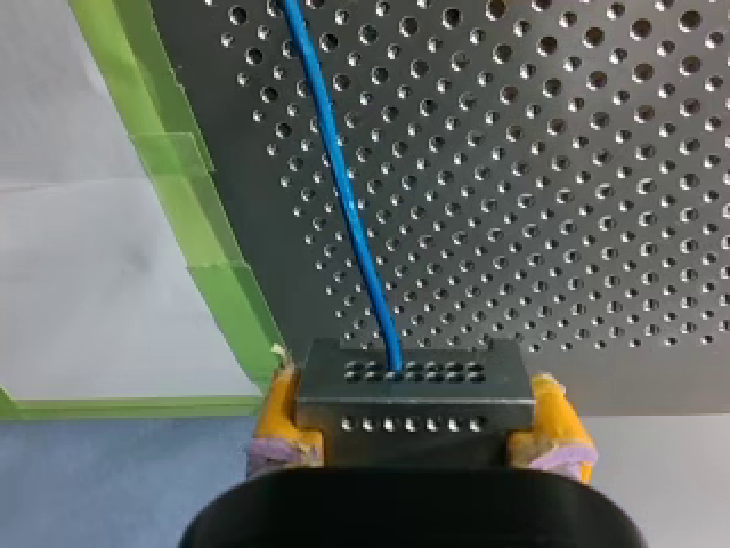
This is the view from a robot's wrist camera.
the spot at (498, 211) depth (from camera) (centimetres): 36.9
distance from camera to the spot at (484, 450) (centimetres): 11.8
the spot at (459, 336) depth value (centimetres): 43.6
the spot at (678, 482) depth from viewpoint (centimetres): 55.6
